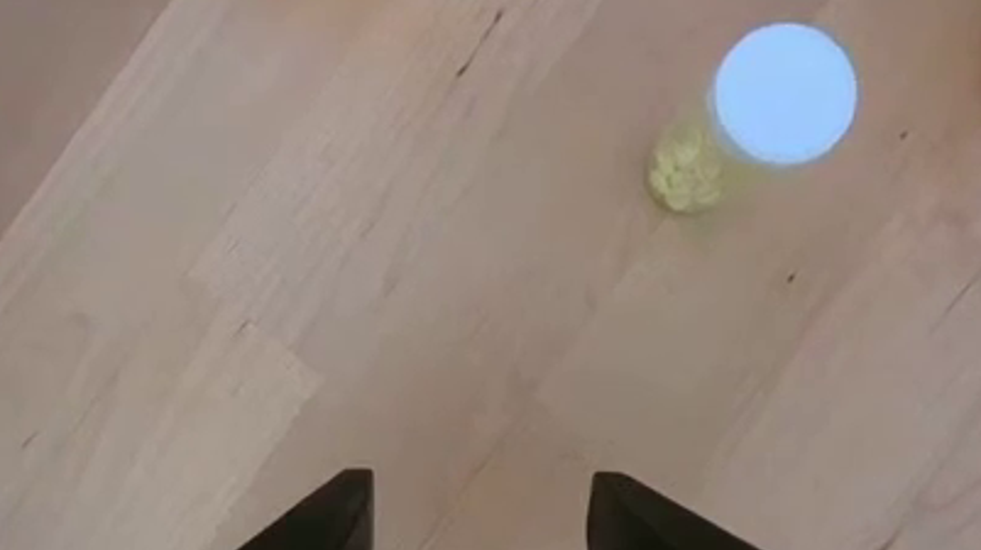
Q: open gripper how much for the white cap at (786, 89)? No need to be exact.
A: To fit around the white cap at (786, 89), the fingers should spread 3 centimetres.
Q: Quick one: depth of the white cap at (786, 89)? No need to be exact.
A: Judging by eye, the white cap at (786, 89) is 15 centimetres from the camera.
